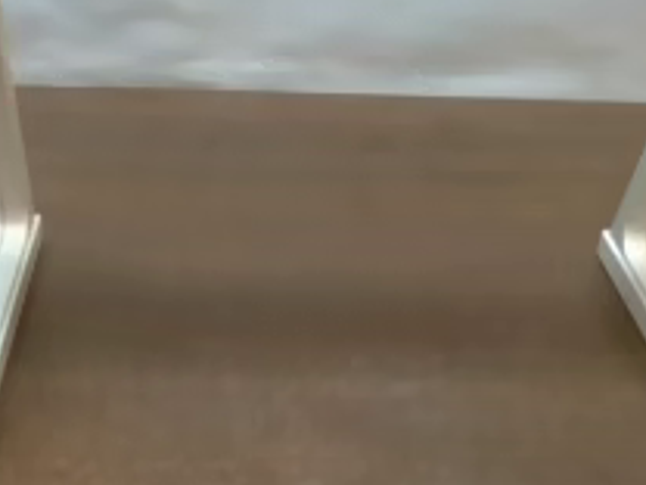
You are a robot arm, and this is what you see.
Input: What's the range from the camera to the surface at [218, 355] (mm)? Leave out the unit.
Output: 406
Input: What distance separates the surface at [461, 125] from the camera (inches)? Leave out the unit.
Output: 23.9
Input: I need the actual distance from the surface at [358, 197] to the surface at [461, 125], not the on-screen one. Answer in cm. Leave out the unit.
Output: 11.1
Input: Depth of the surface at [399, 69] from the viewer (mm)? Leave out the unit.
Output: 638
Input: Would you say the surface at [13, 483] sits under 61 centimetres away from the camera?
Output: Yep
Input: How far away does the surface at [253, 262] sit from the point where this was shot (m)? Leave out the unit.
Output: 0.467
